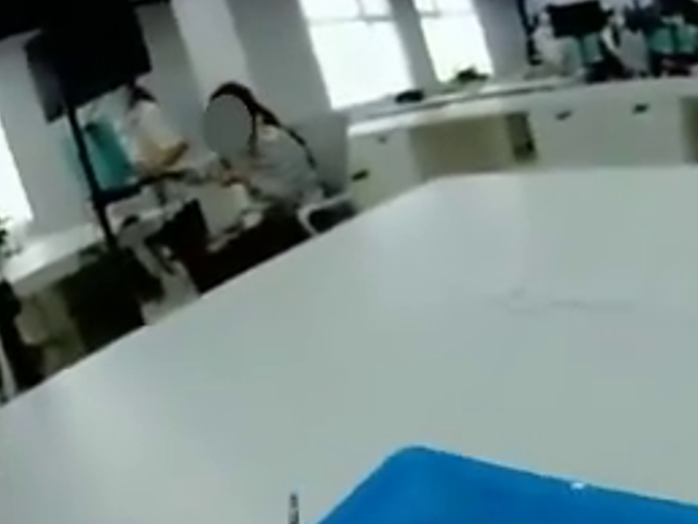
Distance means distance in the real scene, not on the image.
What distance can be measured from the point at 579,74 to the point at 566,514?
18.738ft

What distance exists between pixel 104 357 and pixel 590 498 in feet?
2.06

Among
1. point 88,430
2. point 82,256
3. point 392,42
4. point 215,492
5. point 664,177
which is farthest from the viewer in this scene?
point 392,42

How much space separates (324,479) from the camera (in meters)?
0.34

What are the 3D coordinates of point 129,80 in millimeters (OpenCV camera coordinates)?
(-706, -616, 1726)

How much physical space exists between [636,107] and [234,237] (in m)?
1.86

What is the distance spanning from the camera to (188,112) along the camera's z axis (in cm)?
456.2

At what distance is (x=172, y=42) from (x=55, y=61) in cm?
313.6

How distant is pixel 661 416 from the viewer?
0.31 meters

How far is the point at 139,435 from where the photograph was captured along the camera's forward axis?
17.99 inches

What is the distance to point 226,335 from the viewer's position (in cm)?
64.6

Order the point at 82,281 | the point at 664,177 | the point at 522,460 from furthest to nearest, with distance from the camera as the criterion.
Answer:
the point at 82,281, the point at 664,177, the point at 522,460

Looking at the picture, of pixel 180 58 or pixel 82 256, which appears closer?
pixel 82 256

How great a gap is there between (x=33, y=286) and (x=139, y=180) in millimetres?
574

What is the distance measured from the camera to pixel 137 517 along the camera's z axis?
0.34m

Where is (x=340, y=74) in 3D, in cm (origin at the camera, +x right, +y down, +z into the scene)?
(-5.3, -179.1, 526.9)

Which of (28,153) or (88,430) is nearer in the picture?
(88,430)

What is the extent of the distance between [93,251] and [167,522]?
1843mm

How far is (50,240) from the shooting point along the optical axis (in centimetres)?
266.5

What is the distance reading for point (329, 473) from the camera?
35.0cm

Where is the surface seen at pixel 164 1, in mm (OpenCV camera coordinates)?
(-1548, -2330, 4481)

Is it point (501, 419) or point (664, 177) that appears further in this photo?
point (664, 177)

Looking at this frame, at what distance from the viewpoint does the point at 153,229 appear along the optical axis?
2.13 metres
